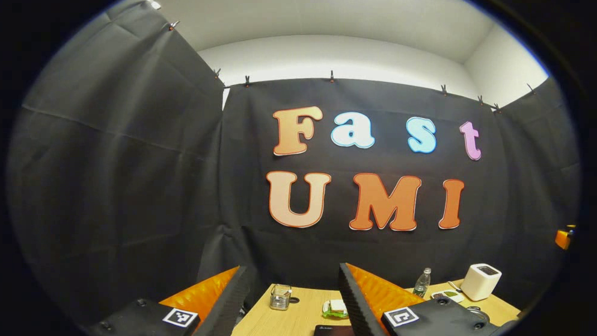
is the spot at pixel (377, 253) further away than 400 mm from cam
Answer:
Yes.
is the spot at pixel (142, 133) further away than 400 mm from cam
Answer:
Yes.
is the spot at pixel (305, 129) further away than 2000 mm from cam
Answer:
No.
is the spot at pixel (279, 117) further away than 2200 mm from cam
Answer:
No.
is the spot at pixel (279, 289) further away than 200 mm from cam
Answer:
Yes.
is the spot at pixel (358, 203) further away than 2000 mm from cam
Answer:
No.
